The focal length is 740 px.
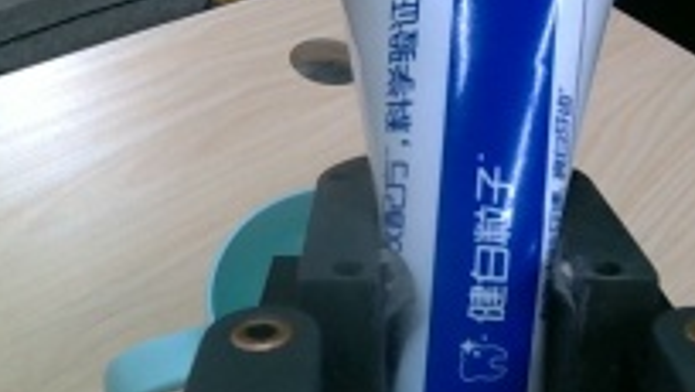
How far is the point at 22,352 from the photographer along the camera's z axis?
11.83 inches

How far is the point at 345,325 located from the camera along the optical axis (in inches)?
3.03

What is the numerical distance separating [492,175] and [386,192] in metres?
0.012

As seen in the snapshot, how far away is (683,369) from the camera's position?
2.61 inches

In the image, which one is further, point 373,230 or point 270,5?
point 270,5

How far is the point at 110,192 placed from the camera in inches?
14.45

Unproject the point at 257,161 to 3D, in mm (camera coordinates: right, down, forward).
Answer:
(-48, -18, 397)

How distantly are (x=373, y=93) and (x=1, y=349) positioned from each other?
26.8 centimetres

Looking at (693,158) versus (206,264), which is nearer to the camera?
(206,264)

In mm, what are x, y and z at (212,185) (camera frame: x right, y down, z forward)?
(-68, -5, 380)

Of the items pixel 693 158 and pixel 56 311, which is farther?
pixel 693 158

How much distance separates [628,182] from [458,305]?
15.07 inches

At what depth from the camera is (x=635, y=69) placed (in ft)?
1.721

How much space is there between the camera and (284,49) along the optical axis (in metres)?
0.474

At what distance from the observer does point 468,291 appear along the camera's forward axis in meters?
0.082

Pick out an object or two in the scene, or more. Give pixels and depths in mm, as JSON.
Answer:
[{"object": "mug", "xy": [243, 274], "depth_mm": 235}, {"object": "tube", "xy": [499, 155], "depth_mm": 80}]

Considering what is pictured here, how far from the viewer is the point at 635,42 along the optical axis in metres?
0.551
